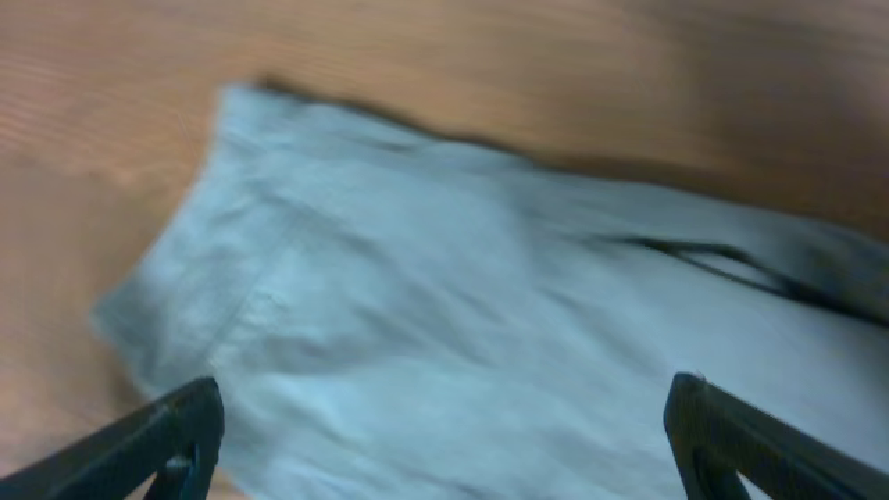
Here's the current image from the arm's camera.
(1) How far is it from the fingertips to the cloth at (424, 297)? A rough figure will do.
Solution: 211 millimeters.
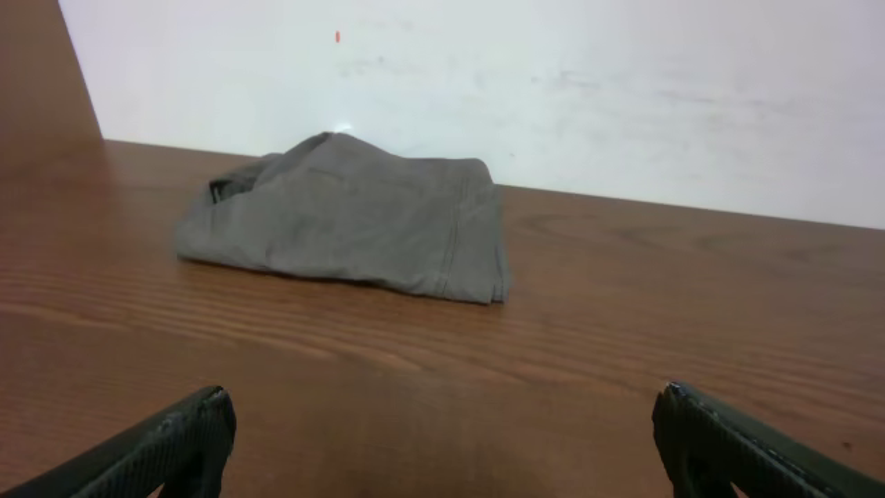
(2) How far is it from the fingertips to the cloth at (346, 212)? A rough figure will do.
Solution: 375 millimeters.
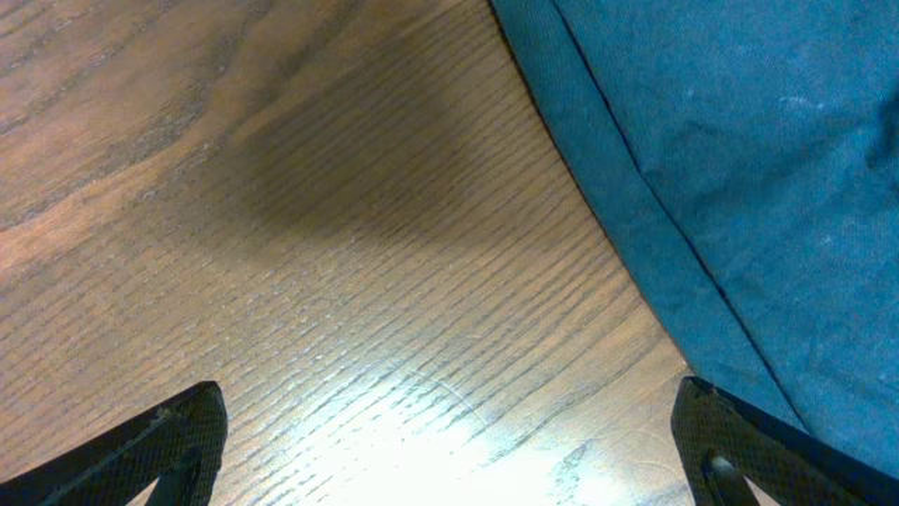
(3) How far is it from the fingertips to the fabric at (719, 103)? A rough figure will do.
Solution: 168 millimeters.
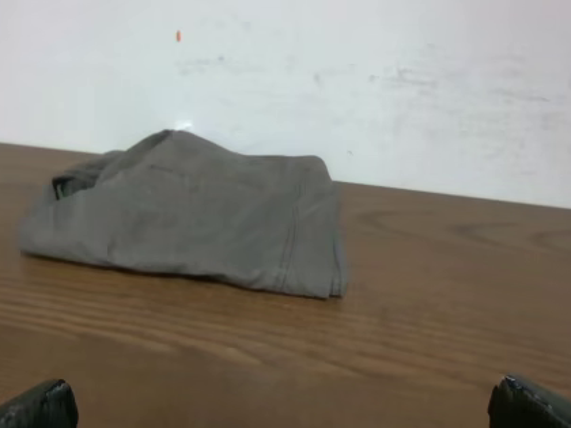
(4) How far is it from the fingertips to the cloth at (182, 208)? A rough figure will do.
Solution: 375 millimeters.
